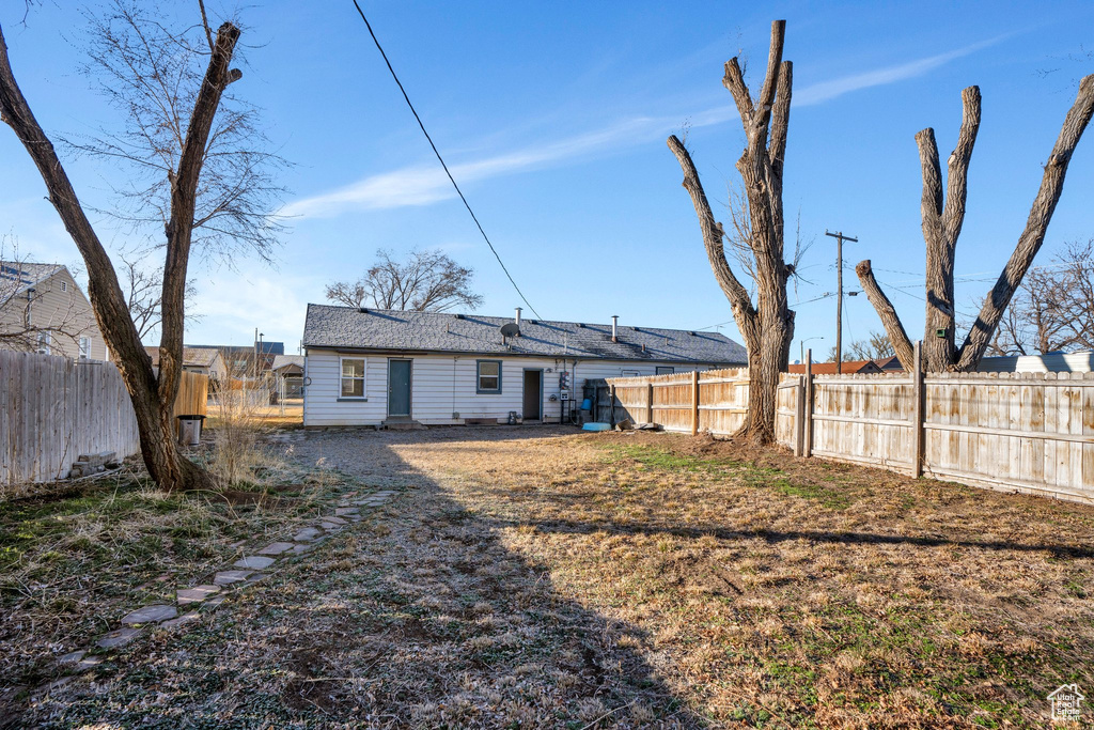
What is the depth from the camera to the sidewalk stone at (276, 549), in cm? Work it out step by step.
Edge pixels: (258, 551), (294, 546)
Physical span parallel to the image plane ≈ 28.2 cm
Span in pixels = sqrt((294 - 258)^2 + (551 - 546)^2) = 36 px
Focal length ≈ 550 px
Distance = focal length * physical span / span in pixels = 550 * 28.2 / 36 = 430.8 cm
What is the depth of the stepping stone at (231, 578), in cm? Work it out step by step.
Edge pixels: (214, 576), (254, 571)
Physical span parallel to the image plane ≈ 26.1 cm
Span in pixels = sqrt((254 - 214)^2 + (576 - 571)^2) = 40 px
Distance = focal length * physical span / span in pixels = 550 * 26.1 / 40 = 358.9 cm
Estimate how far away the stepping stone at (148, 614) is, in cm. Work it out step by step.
Edge pixels: (121, 620), (176, 612)
Physical span parallel to the image plane ≈ 30.5 cm
Span in pixels = sqrt((176 - 121)^2 + (620 - 612)^2) = 56 px
Distance = focal length * physical span / span in pixels = 550 * 30.5 / 56 = 299.6 cm
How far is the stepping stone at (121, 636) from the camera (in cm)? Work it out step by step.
Edge pixels: (99, 647), (139, 629)
Physical span parallel to the image plane ≈ 21.8 cm
Span in pixels = sqrt((139 - 99)^2 + (647 - 629)^2) = 44 px
Distance = focal length * physical span / span in pixels = 550 * 21.8 / 44 = 272.5 cm
